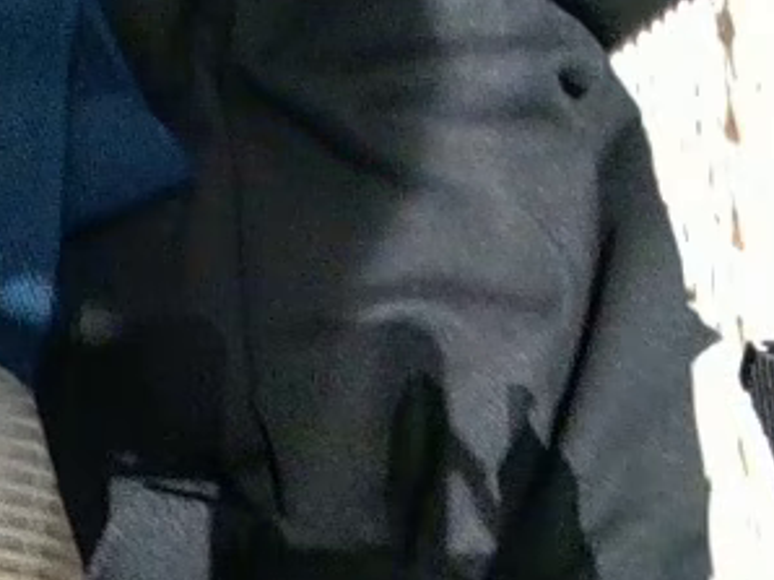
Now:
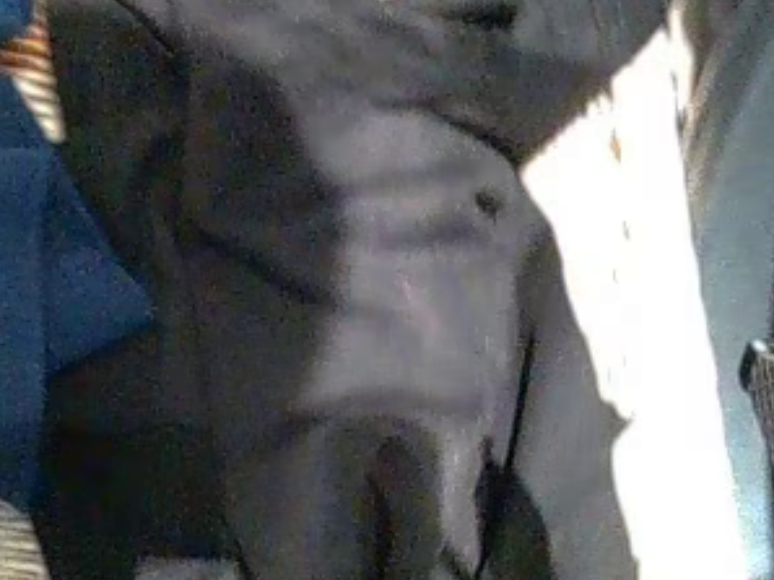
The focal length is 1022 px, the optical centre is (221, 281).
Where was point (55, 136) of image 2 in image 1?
out of view
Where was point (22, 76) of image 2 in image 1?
out of view
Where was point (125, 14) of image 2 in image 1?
out of view
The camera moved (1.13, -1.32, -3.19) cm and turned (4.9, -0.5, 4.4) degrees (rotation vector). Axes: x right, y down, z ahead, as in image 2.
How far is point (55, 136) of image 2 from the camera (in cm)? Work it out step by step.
Match in image 1: out of view, so can't triangulate
Depth ≈ 28.1 cm
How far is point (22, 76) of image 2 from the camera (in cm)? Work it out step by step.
Match in image 1: out of view, so can't triangulate
Depth ≈ 28.2 cm
